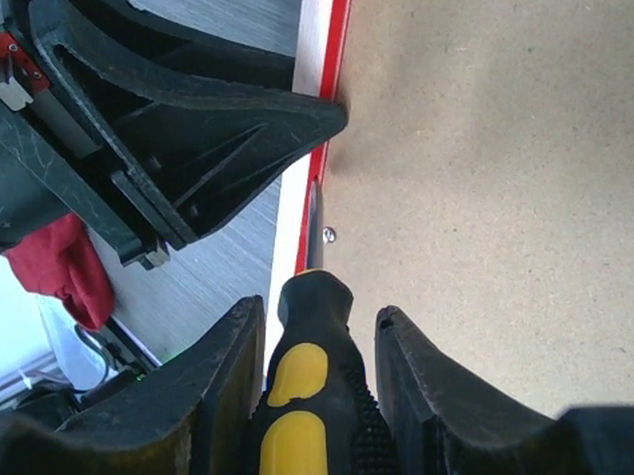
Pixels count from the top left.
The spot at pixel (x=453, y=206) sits 21.9cm from the camera.
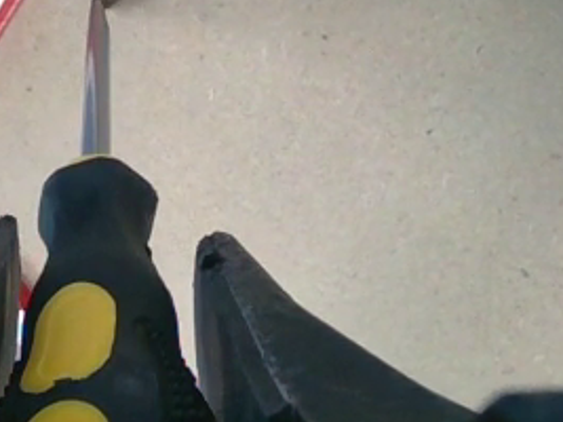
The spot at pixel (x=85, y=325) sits 10.0cm from the camera.
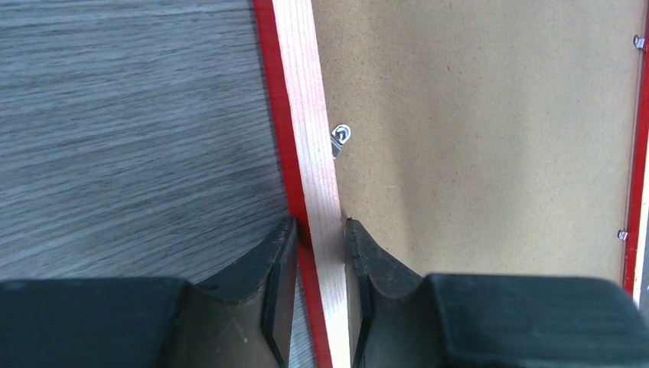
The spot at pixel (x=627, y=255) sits 30.9cm from the camera.
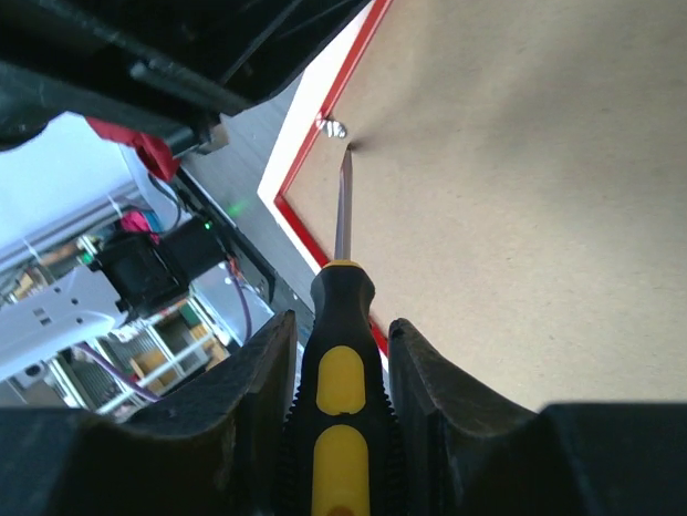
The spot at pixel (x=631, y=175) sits 13.5cm from the camera.
